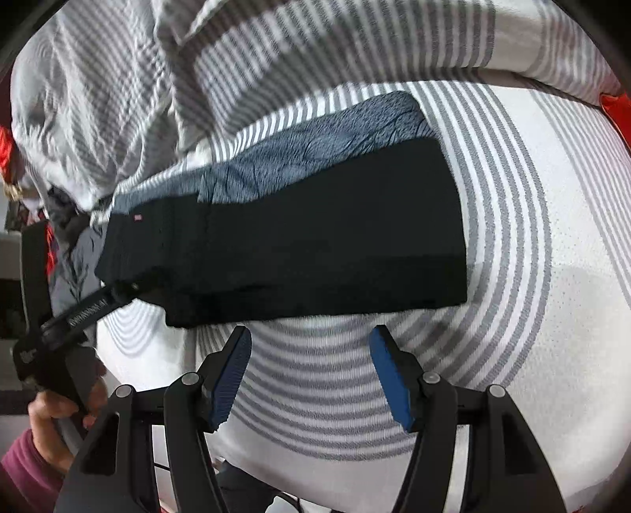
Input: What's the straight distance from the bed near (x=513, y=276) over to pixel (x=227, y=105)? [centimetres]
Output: 32.7 cm.
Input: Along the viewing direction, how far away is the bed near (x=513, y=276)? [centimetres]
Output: 12.0 cm.
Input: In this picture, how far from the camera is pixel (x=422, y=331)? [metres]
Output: 0.144 m.
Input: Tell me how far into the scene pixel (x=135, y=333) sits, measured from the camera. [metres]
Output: 0.296 m.
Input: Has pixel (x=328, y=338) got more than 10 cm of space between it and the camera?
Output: Yes.
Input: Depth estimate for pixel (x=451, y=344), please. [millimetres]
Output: 133 mm.
